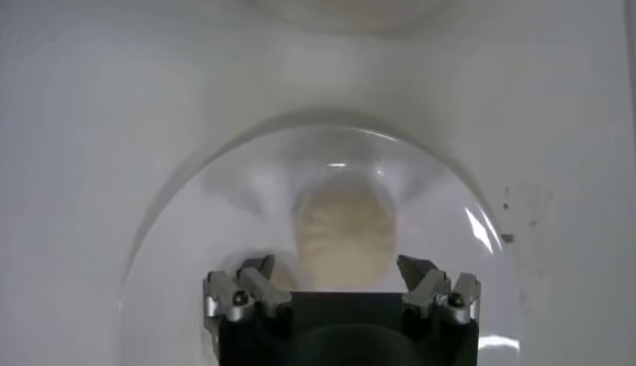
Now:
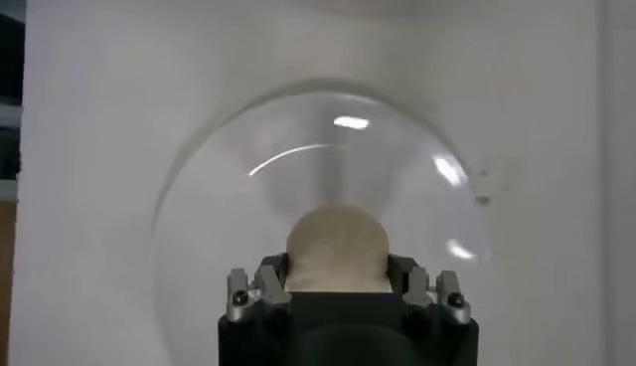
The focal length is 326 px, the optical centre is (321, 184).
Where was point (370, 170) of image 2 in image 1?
[377, 207]
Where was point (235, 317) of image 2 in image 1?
on the gripper
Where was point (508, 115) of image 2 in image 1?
[529, 141]
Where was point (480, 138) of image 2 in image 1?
[499, 167]
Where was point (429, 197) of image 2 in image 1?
[446, 236]
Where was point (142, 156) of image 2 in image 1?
[118, 199]
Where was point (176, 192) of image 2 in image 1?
[155, 240]
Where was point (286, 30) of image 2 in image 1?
[280, 54]
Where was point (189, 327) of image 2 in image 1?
out of view
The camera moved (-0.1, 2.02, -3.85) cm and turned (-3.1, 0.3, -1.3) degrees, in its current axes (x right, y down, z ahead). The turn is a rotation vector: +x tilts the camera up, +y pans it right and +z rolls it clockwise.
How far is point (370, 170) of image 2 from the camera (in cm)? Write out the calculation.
In image 1: (377, 207)
Lens distortion: small
Without the rotation = (377, 207) rotated by (3.1, -0.3, 1.3) degrees = (375, 191)
Disparity in y = 191 - 170 = 21 px
Pixels from centre = 191 - 184 = 7 px
Depth = (focal length * move down - pixels from centre * move ahead) / disparity = (326 * 2.02 - 7 * (-3.85)) / 21 = (658.52 - (-26.95)) / 21 = 685.47 / 21 = 32.6 cm
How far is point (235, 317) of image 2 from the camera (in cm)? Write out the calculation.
In image 1: it moves with the camera, so can't triangulate
Depth ≈ 14.1 cm
